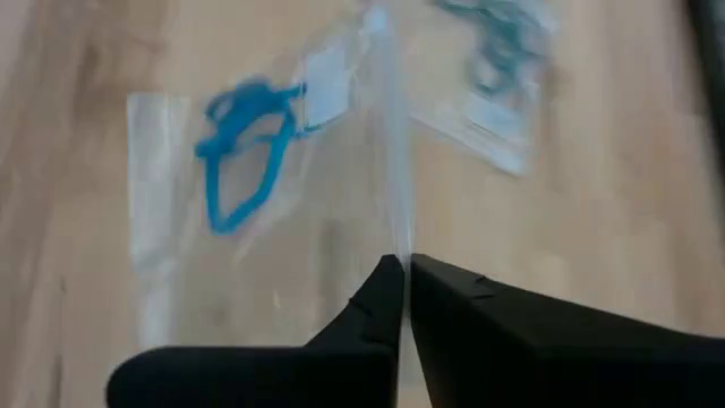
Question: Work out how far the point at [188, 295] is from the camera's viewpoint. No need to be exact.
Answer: 185 mm

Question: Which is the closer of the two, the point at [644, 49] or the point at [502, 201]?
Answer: the point at [502, 201]

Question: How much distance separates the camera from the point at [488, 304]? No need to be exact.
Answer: 62 mm

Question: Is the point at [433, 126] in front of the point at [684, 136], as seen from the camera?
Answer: yes

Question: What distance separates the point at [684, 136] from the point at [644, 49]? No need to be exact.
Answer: 87 mm

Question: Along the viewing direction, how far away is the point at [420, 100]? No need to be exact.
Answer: 249 mm

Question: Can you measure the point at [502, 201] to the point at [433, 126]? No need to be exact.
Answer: 70 mm

